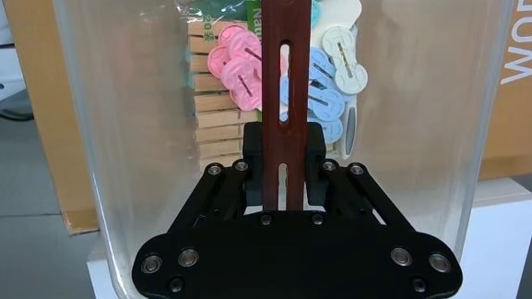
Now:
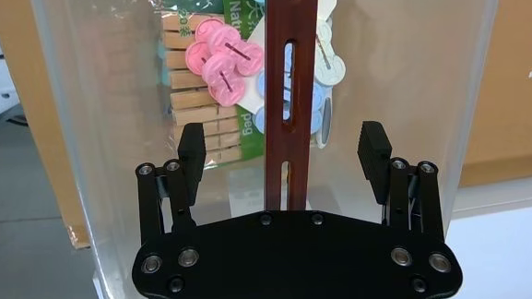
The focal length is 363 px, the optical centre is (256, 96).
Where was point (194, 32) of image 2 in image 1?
[217, 37]
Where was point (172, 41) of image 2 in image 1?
[197, 46]
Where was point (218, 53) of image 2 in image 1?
[236, 58]
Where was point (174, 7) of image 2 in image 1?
[199, 13]
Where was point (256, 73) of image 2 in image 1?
hidden
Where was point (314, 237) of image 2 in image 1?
on the gripper
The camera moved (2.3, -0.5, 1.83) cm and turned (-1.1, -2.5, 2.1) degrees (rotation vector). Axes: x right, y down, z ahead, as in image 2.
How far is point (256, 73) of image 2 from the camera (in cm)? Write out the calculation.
Match in image 1: hidden, so can't triangulate
Depth ≈ 26.9 cm
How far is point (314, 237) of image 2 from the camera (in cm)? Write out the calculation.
Match in image 1: it moves with the camera, so can't triangulate
Depth ≈ 11.6 cm
